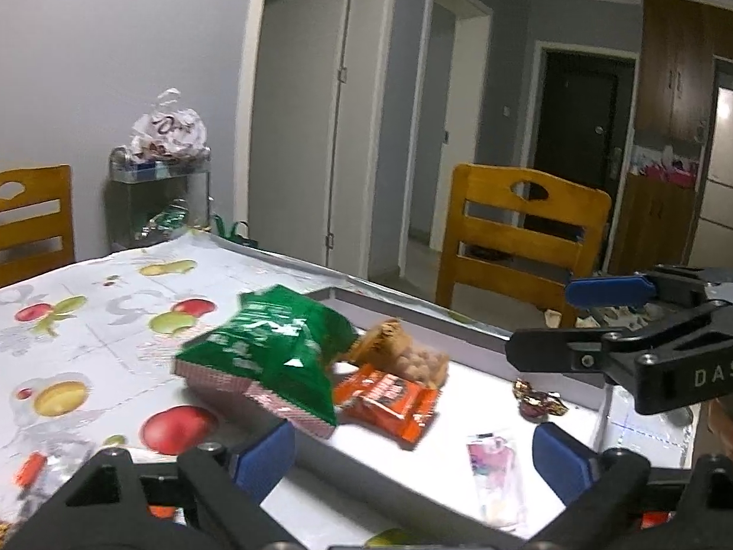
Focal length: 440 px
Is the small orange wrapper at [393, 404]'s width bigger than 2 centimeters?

Yes.

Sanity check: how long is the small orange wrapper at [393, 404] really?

7.0 centimeters.

